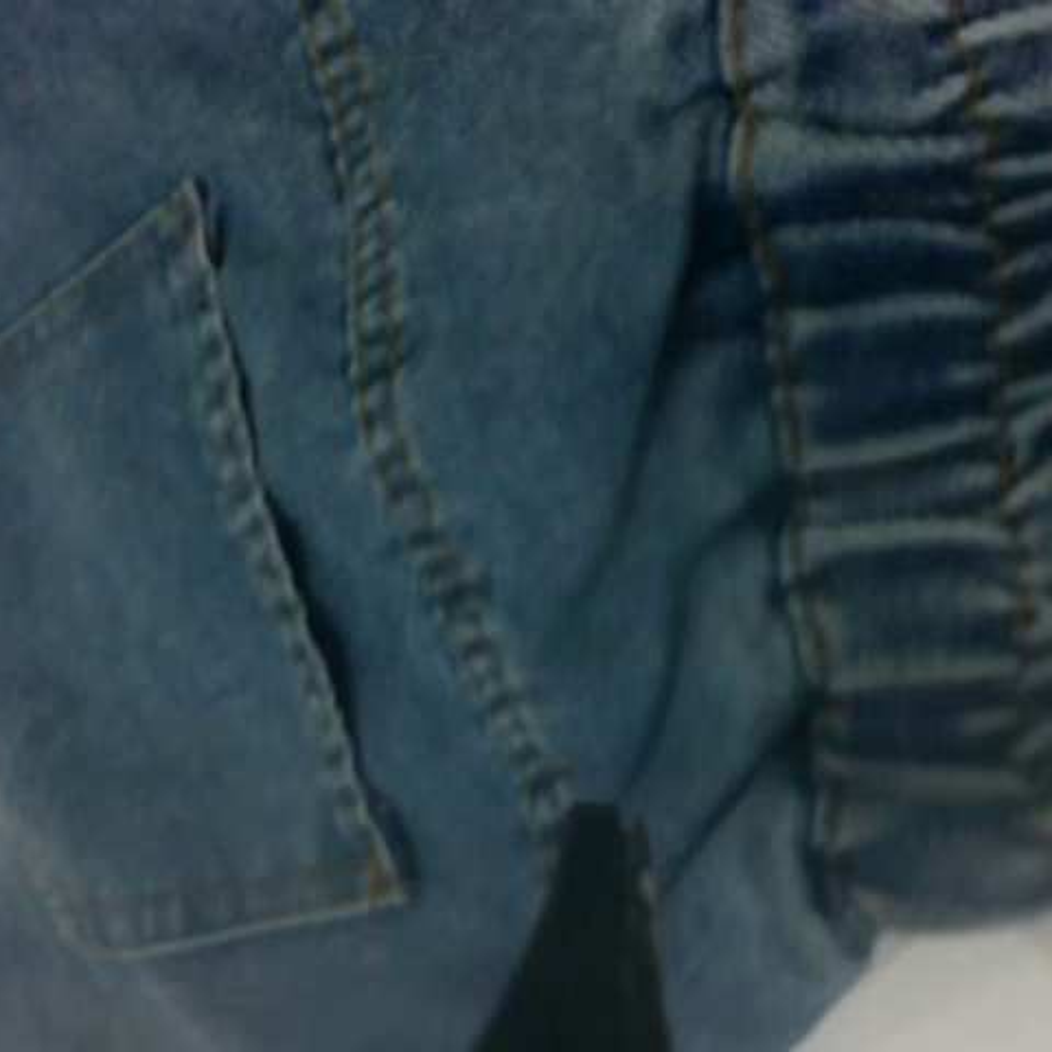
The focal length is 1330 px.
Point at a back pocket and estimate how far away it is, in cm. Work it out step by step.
Position in the image: (97, 568)
Endpoints: (33, 310), (215, 937)
Span in pixels = sqrt((215 - 33)^2 + (937 - 310)^2) = 653 px
Physical span ≈ 11.6 cm
Distance from the camera = focal length * physical span / span in pixels = 1330 * 11.6 / 653 = 23.6 cm
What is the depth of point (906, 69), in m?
0.122
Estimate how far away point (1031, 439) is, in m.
0.125
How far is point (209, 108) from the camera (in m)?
0.197
